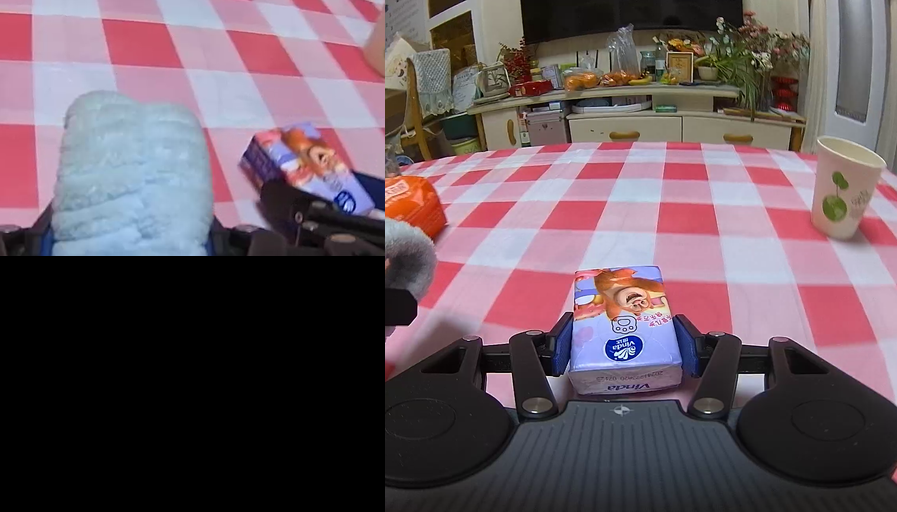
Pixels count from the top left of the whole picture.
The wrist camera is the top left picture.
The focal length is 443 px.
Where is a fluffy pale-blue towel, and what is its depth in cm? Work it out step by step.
Pixel: (132, 193)
Endpoints: (53, 211), (212, 210)
Size in pixels = sqrt((212 - 53)^2 + (211 - 210)^2) = 159 px
True size: about 4.1 cm
Depth = focal length * true size / size in pixels = 443 * 4.1 / 159 = 11.4 cm
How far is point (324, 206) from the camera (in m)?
0.18
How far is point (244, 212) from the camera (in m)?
0.23
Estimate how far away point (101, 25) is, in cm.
32.1
